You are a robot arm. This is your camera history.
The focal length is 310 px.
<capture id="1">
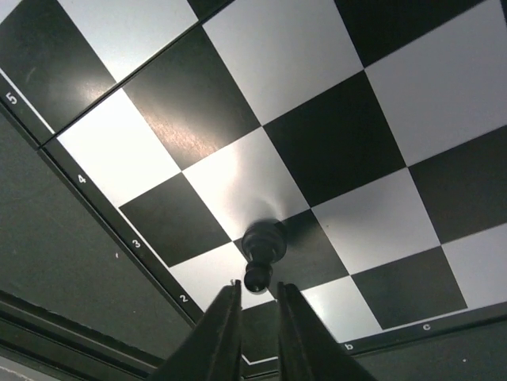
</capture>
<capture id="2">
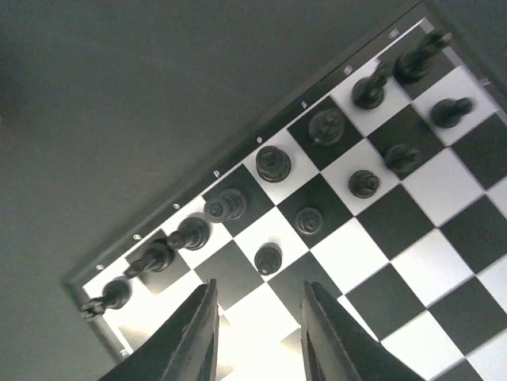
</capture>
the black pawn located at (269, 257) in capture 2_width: 1.6 centimetres
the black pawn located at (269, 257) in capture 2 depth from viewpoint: 17.4 centimetres
